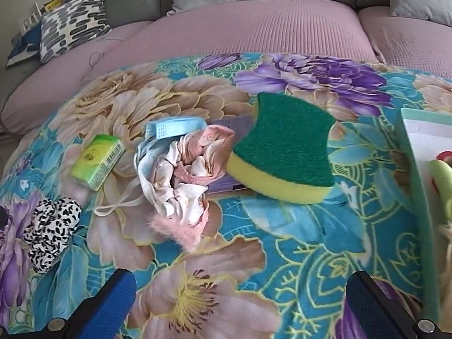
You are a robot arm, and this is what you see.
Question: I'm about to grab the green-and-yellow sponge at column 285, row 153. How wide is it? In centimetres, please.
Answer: 6.6

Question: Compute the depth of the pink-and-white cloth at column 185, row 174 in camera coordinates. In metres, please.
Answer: 0.191

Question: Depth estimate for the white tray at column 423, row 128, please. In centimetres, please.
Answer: 20.5

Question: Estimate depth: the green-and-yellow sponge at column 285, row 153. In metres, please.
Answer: 0.176

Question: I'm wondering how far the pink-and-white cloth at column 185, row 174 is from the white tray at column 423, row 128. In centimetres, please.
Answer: 24.0

